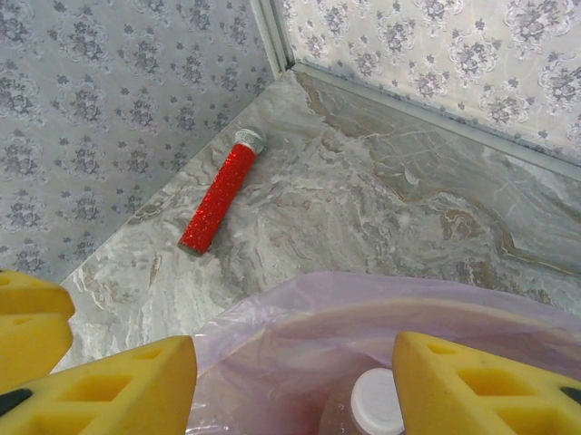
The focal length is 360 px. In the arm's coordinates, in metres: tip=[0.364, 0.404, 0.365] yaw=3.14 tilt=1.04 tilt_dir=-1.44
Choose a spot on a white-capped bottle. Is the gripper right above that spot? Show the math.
White-capped bottle: at (377, 401)
Going straight down, the gripper lands at: (368, 423)
Offset right in the picture ≈ 0.018 m
Offset up in the picture ≈ -0.002 m
Picture right, in the arm's axes = (cos(yaw), sin(yaw)) = (cos(3.14), sin(3.14)) = (-1.000, 0.002)
Picture up, in the arm's axes = (-sin(yaw), cos(yaw)) = (-0.002, -1.000)
Move = offset right * picture right + offset up * picture up = 0.018 * (-1.000, 0.002) + (-0.002) * (-0.002, -1.000) = (-0.018, 0.002) m
Target = tip + move = (0.364, 0.404) + (-0.018, 0.002) = (0.346, 0.406) m
Distance to move = sqrt((-0.018)^2 + 0.002^2) = 0.018 m
Lined up (within 0.02 m)? 0.018 < 0.02, so yes
